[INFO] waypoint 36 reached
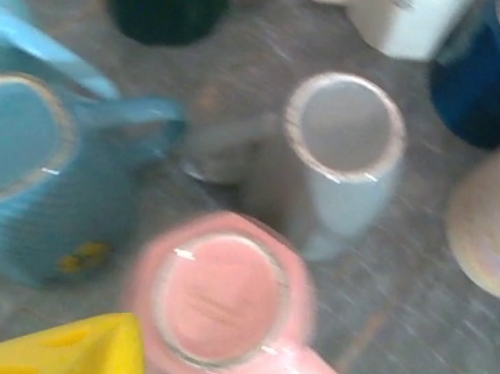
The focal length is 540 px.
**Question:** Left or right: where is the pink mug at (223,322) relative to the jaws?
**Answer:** left

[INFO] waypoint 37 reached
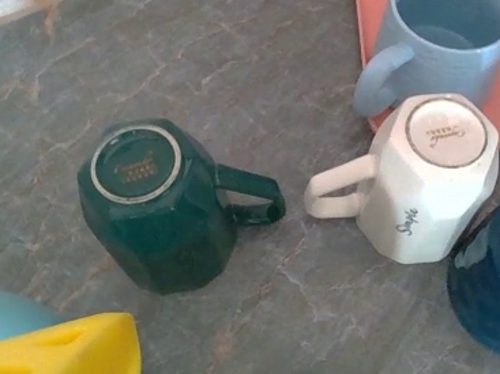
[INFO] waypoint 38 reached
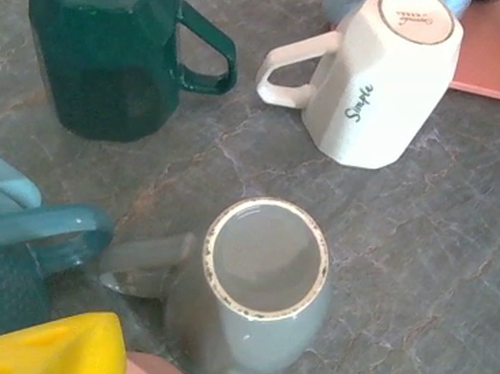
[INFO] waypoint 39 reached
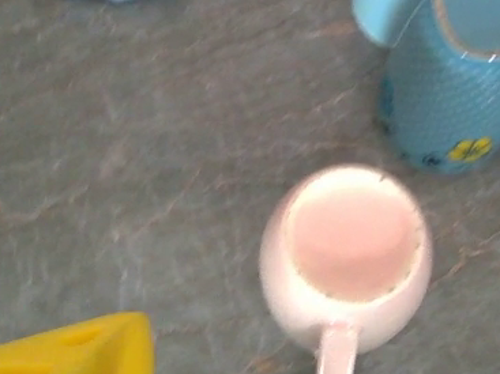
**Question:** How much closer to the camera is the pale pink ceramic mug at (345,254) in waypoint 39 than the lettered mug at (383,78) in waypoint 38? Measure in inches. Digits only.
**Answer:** 4.3

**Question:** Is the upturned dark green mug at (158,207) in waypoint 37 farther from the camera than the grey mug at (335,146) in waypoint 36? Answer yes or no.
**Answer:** Yes.

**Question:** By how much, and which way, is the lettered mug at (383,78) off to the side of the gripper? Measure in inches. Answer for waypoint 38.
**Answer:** right: 1.2

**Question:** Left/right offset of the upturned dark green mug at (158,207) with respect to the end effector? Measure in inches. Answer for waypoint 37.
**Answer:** left: 3.4

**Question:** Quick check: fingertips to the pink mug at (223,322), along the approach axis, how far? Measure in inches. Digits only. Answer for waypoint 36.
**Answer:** 2.7

